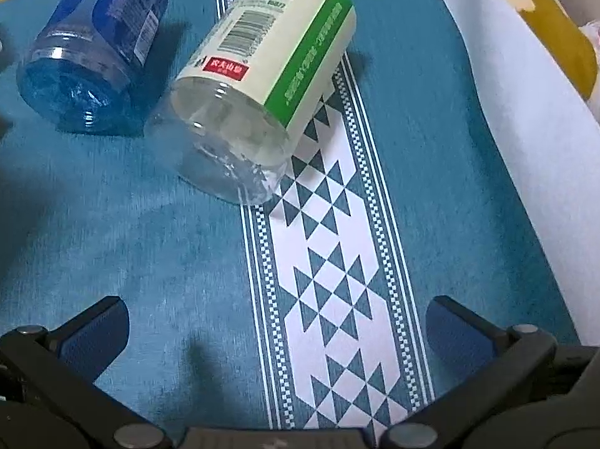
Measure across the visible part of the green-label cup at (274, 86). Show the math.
Actual size ≈ 5.8 cm
Endpoints: (197, 48), (316, 108)
Apparent size = √((316 - 197)² + (108 - 48)²) = 133 px
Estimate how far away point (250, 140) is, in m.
0.194
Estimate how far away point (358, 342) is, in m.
0.193
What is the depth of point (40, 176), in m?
0.240
